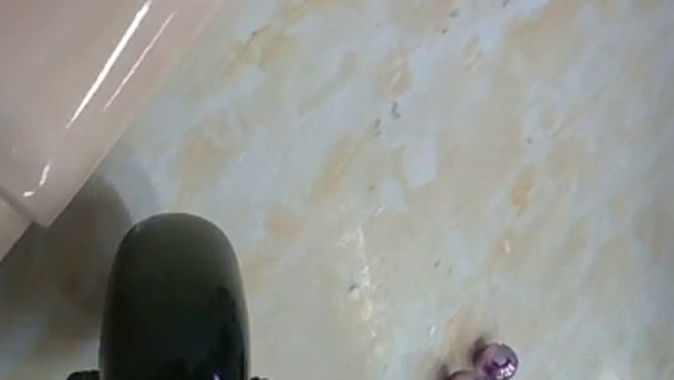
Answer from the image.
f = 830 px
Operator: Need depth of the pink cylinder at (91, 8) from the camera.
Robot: approximately 11.1 cm
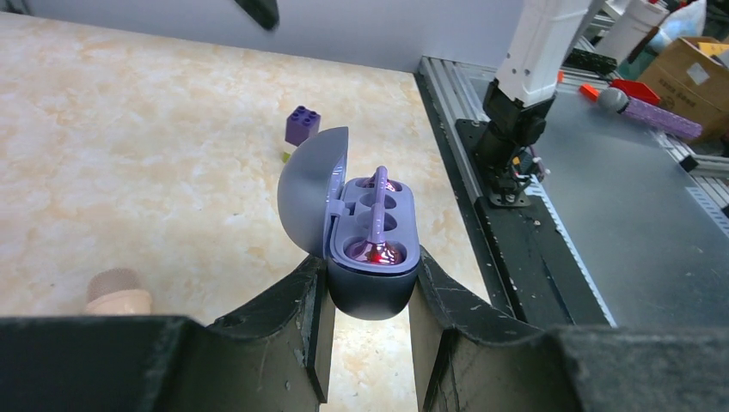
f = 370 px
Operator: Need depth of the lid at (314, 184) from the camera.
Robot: approximately 12.0 cm
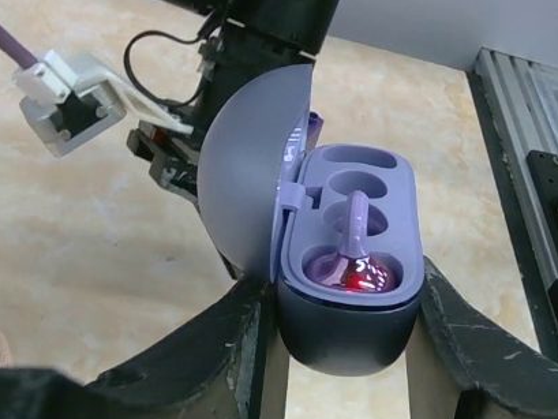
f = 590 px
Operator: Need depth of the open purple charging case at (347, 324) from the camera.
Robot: approximately 10.2 cm
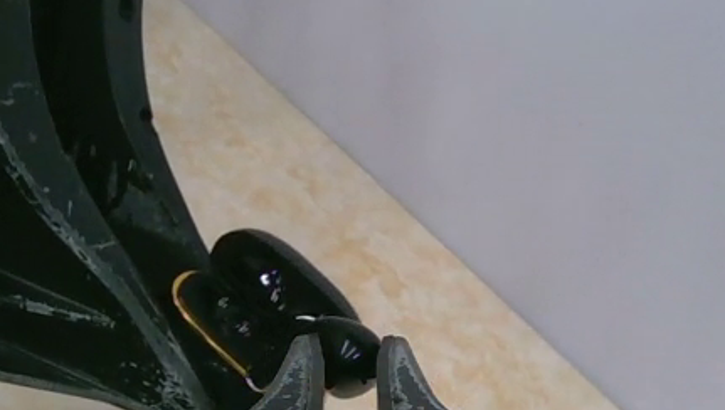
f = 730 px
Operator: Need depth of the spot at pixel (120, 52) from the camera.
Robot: approximately 20.9 cm
